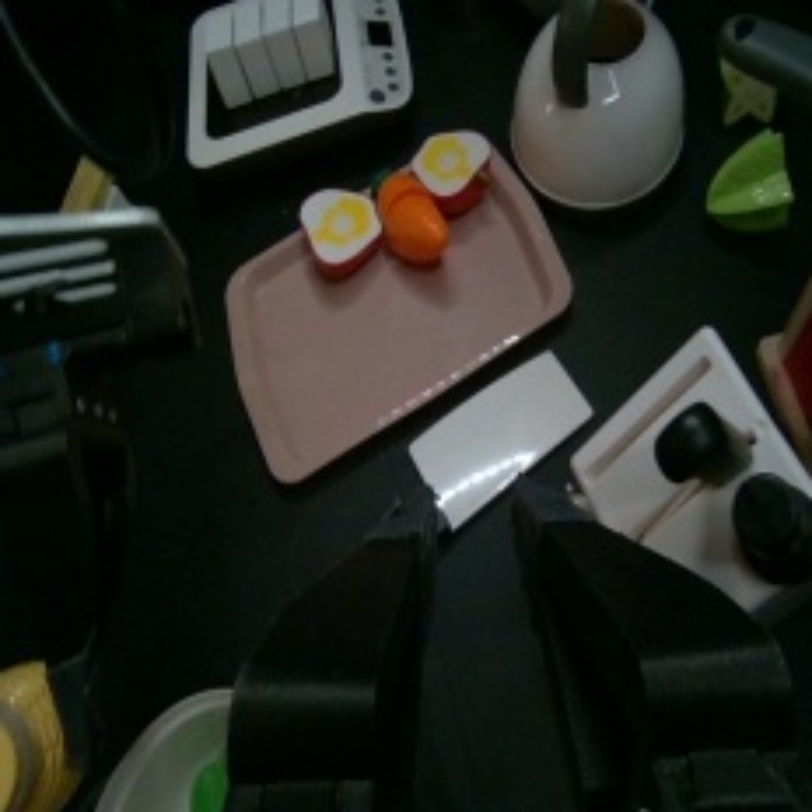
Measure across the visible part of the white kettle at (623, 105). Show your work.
Real span ≈ 11.4 cm
Opposite edges: (516, 105), (684, 105)
Apparent span = 684 - 516 = 168 px
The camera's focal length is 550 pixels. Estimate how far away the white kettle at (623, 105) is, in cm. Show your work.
Distance from the camera = focal length × real span / apparent span = 550 × 11.4 / 168 = 37.3 cm
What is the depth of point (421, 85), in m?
0.474
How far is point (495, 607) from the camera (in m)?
0.302
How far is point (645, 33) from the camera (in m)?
0.352
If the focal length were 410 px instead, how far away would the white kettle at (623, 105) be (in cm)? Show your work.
Distance from the camera = focal length × real span / apparent span = 410 × 11.4 / 168 = 27.8 cm
